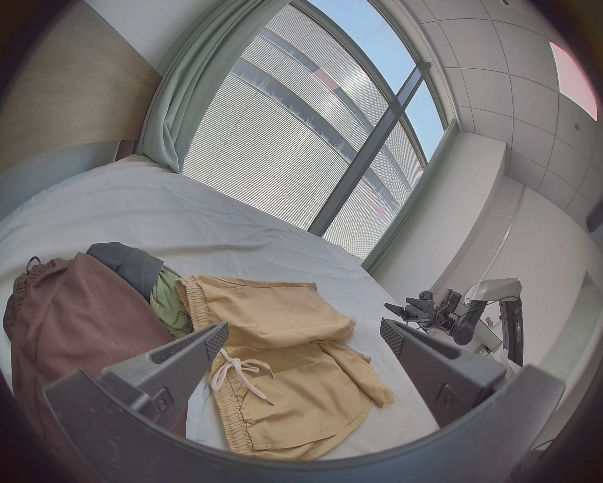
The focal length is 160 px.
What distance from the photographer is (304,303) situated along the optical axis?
0.48 m

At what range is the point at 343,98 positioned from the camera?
107.4cm

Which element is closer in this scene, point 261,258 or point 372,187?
point 261,258

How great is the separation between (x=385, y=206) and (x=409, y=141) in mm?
862

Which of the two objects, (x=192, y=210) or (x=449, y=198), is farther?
(x=449, y=198)

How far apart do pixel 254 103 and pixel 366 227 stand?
166.1 cm

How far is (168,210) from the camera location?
0.46 metres

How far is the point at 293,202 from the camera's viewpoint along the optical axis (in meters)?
1.41

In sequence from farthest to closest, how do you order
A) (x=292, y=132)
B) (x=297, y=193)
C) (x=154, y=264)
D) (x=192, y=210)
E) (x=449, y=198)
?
(x=449, y=198)
(x=297, y=193)
(x=292, y=132)
(x=192, y=210)
(x=154, y=264)

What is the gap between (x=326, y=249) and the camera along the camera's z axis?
4.226 feet

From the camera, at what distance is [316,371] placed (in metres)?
0.28

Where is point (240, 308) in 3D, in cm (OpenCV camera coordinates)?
(-10.7, 11.8, 26.4)

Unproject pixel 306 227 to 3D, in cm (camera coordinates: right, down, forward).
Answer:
(4.8, -14.2, 163.2)

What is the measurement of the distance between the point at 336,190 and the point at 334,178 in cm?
12.2

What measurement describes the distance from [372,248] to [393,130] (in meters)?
1.44

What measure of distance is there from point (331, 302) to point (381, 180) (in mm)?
1552

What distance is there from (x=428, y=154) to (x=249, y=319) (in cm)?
278.2

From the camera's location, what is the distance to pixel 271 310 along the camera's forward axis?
1.235ft

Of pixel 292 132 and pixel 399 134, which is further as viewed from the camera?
pixel 399 134

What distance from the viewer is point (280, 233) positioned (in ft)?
3.18

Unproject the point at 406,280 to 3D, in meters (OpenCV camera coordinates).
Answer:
(1.297, 0.467, 1.760)

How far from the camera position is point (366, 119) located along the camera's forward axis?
1.27 m

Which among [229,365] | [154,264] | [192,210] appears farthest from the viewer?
[192,210]
